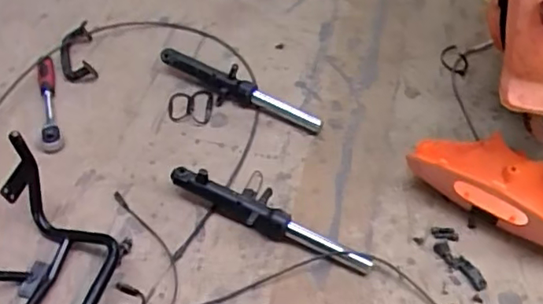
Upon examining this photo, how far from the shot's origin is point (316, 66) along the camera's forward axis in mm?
1086

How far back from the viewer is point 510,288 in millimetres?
867

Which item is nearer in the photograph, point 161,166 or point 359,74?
point 161,166

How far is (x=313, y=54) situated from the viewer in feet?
3.65

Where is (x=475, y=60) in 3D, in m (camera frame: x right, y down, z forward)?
(0.397, -0.177, 1.133)

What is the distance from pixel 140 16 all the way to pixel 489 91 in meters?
0.69

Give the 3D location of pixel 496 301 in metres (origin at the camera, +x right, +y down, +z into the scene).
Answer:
(0.335, 0.222, 0.856)

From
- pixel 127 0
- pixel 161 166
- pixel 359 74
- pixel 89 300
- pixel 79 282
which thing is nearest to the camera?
pixel 89 300

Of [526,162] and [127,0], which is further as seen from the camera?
[127,0]

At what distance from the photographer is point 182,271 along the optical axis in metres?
0.88

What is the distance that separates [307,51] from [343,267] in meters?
0.45

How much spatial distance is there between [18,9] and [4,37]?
9.1cm

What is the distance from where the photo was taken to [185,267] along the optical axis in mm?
879

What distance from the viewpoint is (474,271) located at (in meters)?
0.87

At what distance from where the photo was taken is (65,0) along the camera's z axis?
3.979 feet

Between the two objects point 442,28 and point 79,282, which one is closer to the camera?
point 79,282

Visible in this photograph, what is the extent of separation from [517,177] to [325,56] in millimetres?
404

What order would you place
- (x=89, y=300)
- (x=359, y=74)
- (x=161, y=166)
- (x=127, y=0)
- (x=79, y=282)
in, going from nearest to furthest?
1. (x=89, y=300)
2. (x=79, y=282)
3. (x=161, y=166)
4. (x=359, y=74)
5. (x=127, y=0)

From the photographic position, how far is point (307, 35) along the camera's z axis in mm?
1137

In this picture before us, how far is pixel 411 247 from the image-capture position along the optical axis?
2.968 feet

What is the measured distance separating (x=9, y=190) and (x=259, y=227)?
1.239 ft

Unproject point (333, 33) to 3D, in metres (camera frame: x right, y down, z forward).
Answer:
(0.121, -0.233, 1.144)

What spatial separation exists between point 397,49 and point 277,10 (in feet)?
0.80
